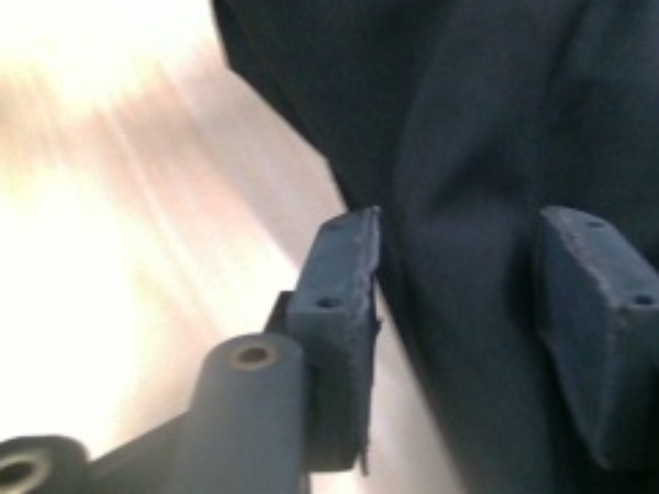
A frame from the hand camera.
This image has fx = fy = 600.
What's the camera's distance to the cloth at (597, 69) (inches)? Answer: Roughly 6.0 inches.
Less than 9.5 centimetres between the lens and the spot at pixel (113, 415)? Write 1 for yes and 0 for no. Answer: 0
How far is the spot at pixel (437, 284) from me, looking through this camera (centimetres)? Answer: The camera is 11.0 centimetres from the spot at pixel (437, 284).
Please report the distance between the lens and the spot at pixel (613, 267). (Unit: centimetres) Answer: The spot at pixel (613, 267) sits about 7.8 centimetres away.
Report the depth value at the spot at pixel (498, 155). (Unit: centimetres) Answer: Maybe 13.2 centimetres.
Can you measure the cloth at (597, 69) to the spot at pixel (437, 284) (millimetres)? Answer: approx 87 millimetres
